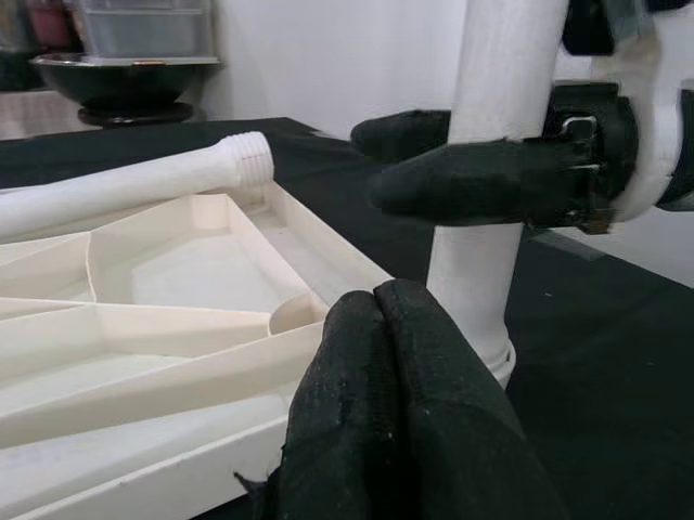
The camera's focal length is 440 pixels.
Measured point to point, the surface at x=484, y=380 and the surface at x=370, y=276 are two hundred sixteen millimetres apart.
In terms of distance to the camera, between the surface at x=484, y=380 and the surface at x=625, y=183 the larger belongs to the surface at x=625, y=183.
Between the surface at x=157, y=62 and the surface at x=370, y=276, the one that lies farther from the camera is the surface at x=157, y=62.
